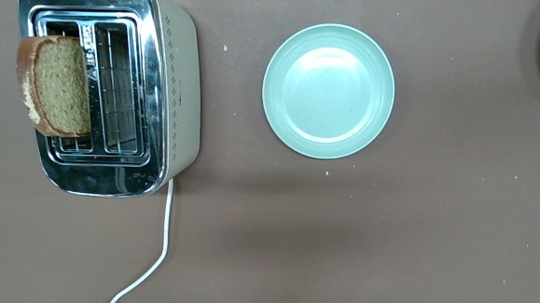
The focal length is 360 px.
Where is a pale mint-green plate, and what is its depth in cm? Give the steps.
Pixel: (328, 80)
Edges: (328, 24), (328, 158)
Span in the image = 158 - 24 = 134 px
Real span ≈ 19.8 cm
Depth = focal length * real span / span in the image = 360 * 19.8 / 134 = 53.2 cm
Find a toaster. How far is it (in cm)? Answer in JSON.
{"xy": [138, 38], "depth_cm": 38.2}
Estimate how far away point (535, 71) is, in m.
0.56
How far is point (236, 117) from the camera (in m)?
0.58
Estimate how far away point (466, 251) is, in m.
0.63
